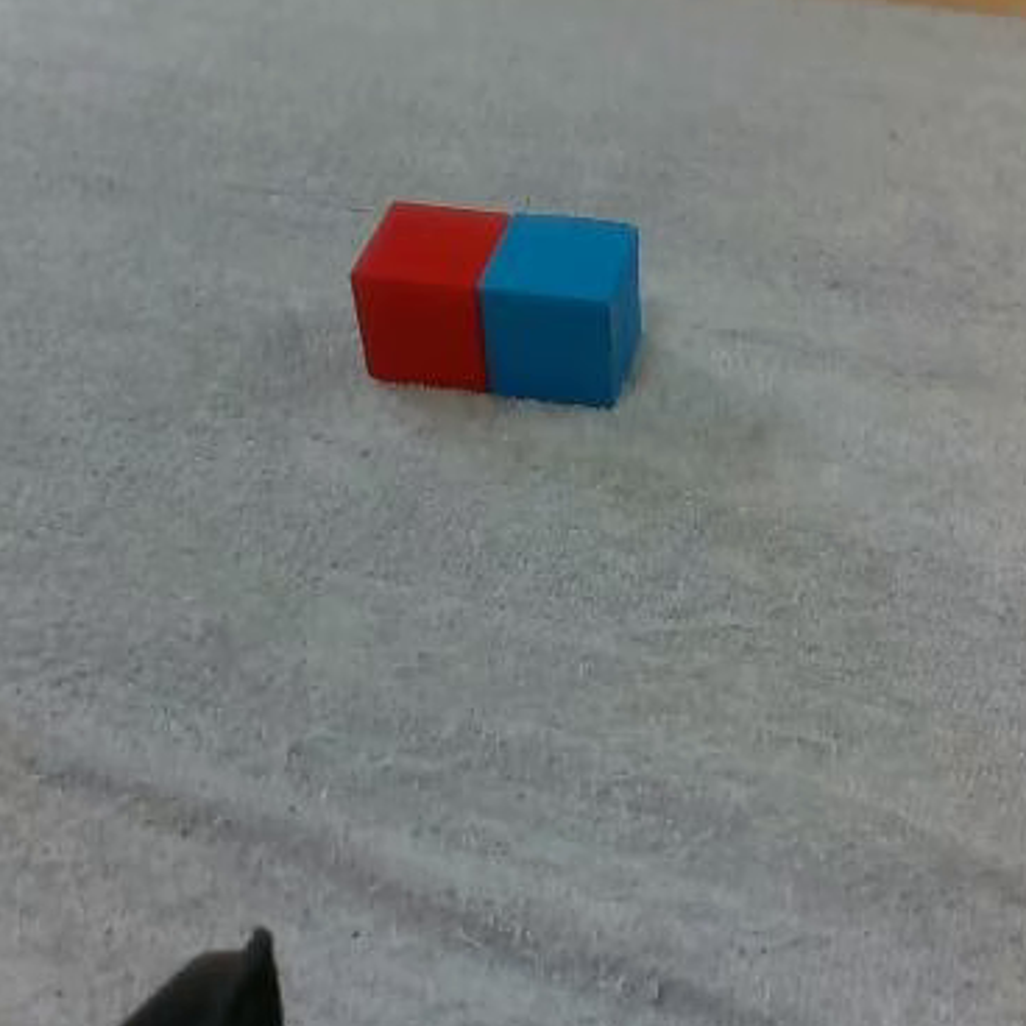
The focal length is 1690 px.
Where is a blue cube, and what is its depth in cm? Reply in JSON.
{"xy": [559, 285], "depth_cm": 49.4}
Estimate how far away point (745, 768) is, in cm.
41.7
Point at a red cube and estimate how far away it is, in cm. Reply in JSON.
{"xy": [416, 280], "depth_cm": 50.0}
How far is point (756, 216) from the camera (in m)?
0.588
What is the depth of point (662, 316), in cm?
54.9
